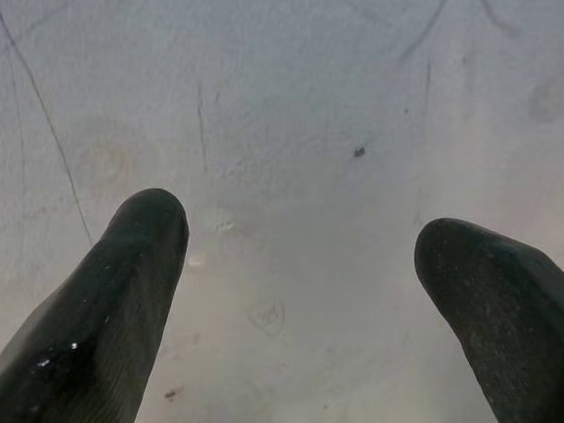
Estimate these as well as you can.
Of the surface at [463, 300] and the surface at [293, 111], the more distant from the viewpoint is the surface at [293, 111].
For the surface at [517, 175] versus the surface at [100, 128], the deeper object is the surface at [517, 175].
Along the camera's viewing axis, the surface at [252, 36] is 23 centimeters out.
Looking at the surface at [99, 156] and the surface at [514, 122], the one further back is the surface at [514, 122].
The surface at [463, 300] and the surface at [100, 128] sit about 22 centimeters from each other.
